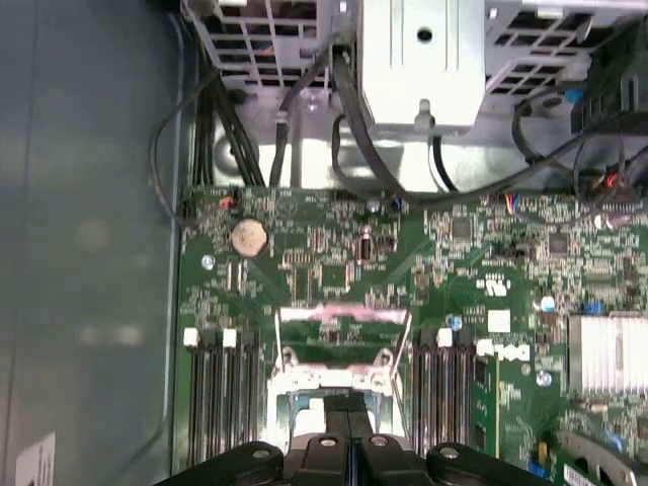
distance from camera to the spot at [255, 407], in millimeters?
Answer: 224mm.
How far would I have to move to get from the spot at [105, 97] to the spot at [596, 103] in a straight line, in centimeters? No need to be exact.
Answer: 21cm.
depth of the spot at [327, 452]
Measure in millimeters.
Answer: 102mm.
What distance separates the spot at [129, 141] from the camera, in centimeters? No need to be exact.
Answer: 17cm.
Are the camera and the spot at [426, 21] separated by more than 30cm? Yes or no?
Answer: No.
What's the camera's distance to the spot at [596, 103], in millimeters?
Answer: 179mm.
